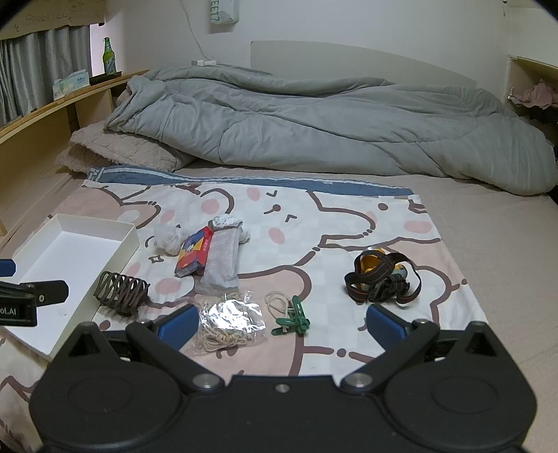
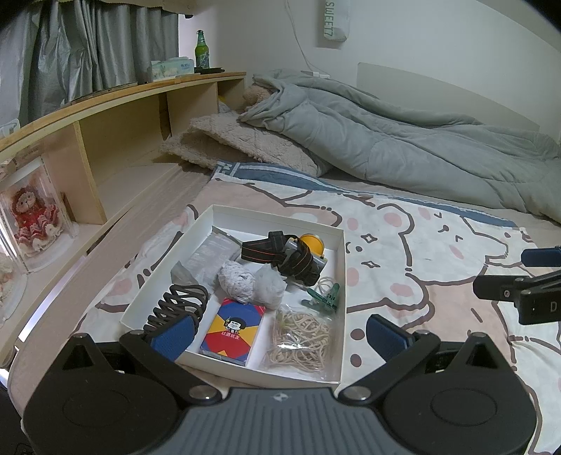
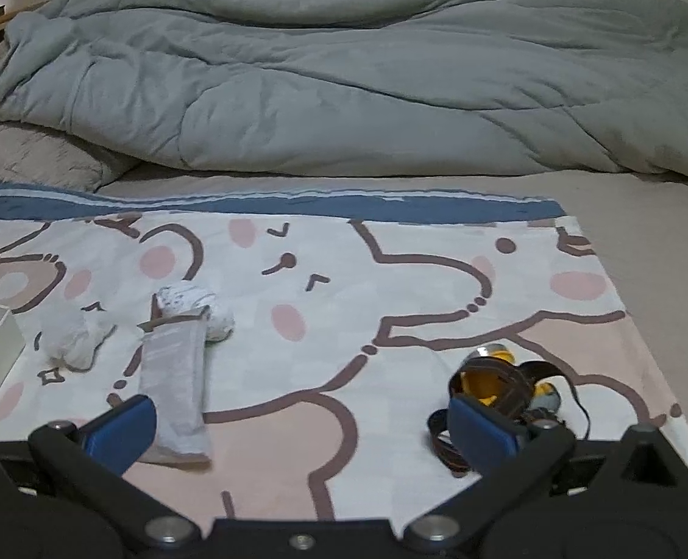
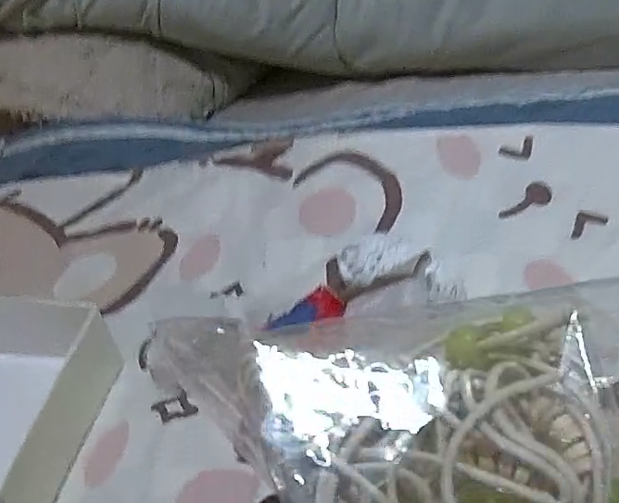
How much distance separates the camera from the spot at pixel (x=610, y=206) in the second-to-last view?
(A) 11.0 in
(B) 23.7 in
(B) 23.7 in

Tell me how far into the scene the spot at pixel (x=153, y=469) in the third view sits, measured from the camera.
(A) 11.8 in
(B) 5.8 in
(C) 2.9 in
(A) 11.8 in

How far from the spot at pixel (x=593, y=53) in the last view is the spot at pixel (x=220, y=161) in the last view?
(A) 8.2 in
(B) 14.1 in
(B) 14.1 in

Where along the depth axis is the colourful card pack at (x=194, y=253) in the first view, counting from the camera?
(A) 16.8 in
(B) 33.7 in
(A) 16.8 in

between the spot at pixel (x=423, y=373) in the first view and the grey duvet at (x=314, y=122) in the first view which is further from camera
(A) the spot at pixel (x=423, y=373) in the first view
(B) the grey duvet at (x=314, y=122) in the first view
(B) the grey duvet at (x=314, y=122) in the first view

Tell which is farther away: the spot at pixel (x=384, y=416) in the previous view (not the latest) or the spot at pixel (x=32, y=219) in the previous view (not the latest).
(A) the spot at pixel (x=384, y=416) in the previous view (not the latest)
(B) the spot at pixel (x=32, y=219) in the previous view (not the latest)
(B) the spot at pixel (x=32, y=219) in the previous view (not the latest)

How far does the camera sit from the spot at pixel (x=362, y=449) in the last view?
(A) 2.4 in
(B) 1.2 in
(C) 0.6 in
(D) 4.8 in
(D) 4.8 in

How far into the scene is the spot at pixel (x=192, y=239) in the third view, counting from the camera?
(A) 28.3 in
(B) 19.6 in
(B) 19.6 in

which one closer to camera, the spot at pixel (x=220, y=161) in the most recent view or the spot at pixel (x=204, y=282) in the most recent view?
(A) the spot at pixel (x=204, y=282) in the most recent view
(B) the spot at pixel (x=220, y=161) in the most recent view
(A) the spot at pixel (x=204, y=282) in the most recent view

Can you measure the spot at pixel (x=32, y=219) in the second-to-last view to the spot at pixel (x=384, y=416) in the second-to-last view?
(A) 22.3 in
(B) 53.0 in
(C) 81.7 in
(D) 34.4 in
(A) 22.3 in

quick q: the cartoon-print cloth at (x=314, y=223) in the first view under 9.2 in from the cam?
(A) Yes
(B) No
(B) No

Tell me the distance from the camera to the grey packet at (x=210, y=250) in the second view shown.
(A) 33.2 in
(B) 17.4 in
(B) 17.4 in

